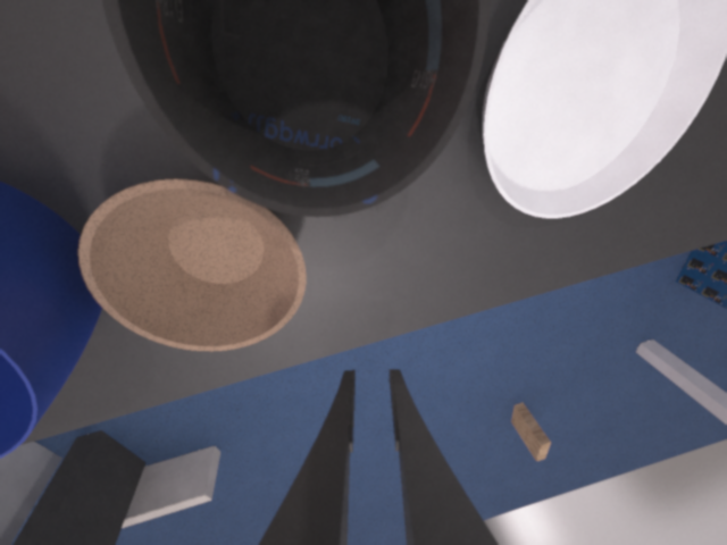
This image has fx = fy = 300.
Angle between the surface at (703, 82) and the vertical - 28°
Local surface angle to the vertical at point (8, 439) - 1°
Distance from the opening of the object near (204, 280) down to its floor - 1.3 in
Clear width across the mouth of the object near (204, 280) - 3.5 in
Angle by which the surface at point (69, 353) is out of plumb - 4°
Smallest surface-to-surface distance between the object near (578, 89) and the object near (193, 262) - 4.3 in
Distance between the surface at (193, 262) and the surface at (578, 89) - 9.4 in
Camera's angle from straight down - 35°
